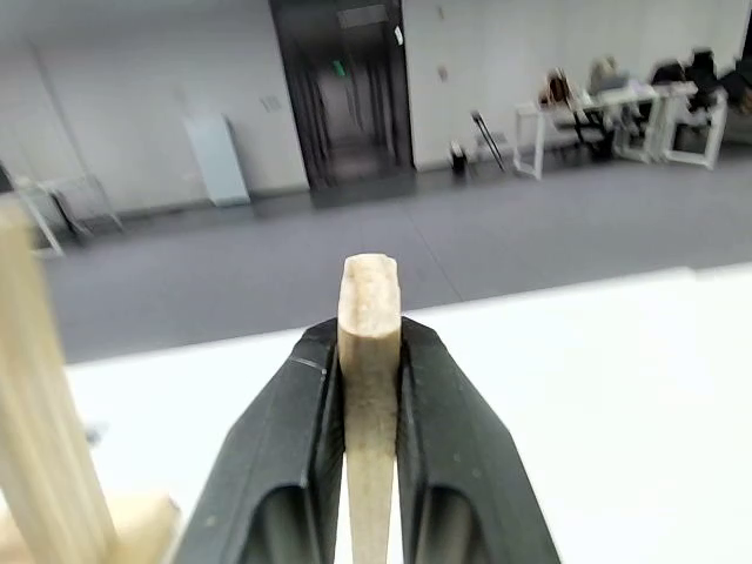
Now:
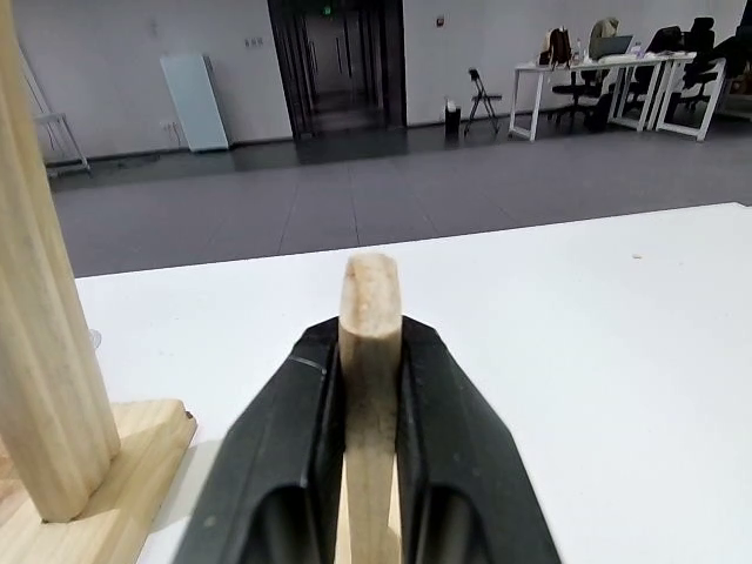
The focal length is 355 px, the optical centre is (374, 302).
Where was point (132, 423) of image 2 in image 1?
[130, 521]
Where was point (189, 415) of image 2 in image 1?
[176, 507]
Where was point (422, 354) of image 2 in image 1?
on the gripper
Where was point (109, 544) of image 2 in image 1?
out of view
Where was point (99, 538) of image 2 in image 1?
out of view
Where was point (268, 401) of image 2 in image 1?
on the gripper
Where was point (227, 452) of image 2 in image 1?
on the gripper
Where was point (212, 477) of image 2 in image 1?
on the gripper
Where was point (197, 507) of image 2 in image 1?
on the gripper
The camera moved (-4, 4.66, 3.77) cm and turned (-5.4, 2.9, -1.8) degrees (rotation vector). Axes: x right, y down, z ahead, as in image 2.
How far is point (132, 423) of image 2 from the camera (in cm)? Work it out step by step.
Match in image 1: (130, 521)
Lens distortion: small
Corrected for the turn = (130, 521) rotated by (5.4, -2.9, 1.8) degrees = (110, 476)
Parallax in y = 476 − 423 = 53 px
Pixels from centre = 476 − 302 = 174 px
Depth = (focal length × move down − pixels from centre × move ahead) / parallax = (355 × 4.66 − 174 × 3.77) / 53 = (1654.3 − 655.98) / 53 = 998.32 / 53 = 18.8 cm
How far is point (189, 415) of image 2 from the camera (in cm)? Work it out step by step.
Match in image 1: (176, 507)
Lens distortion: small
Corrected for the turn = (176, 507) rotated by (5.4, -2.9, 1.8) degrees = (156, 463)
Parallax in y = 463 − 415 = 48 px
Pixels from centre = 463 − 302 = 161 px
Depth = (focal length × move down − pixels from centre × move ahead) / parallax = (355 × 4.66 − 161 × 3.77) / 48 = (1654.3 − 606.97) / 48 = 1047.33 / 48 = 21.8 cm
